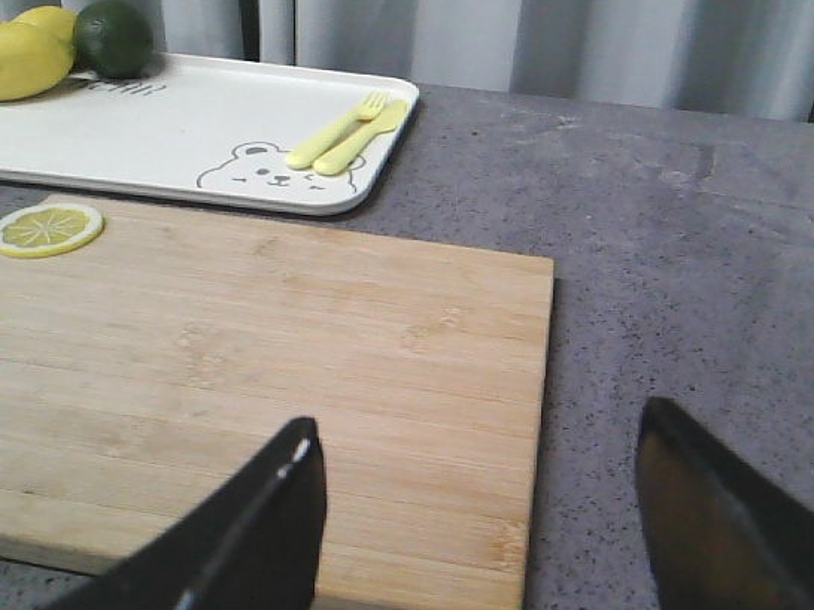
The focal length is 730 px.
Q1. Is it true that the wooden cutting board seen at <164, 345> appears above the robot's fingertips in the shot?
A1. yes

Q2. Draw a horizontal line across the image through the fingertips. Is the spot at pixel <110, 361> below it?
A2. no

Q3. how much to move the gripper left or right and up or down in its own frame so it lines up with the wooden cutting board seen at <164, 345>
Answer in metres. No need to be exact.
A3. 0.15 m to the left and 0.09 m down

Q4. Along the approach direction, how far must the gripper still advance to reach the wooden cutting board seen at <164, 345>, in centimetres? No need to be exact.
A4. roughly 22 cm

